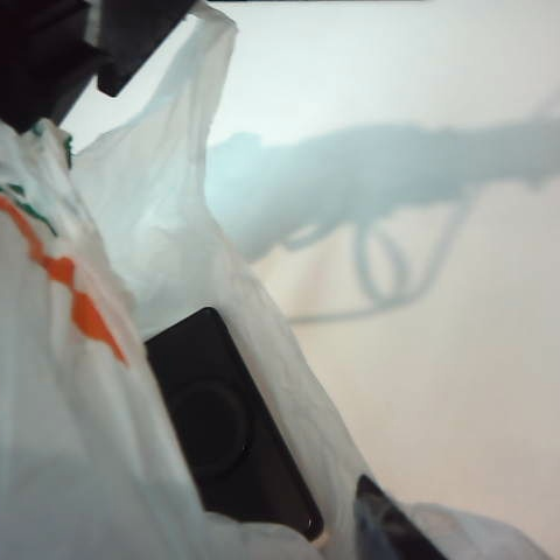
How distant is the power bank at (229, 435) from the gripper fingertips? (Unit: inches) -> 8 inches.
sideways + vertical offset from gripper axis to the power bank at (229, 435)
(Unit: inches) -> Right 1 inch; down 5 inches.
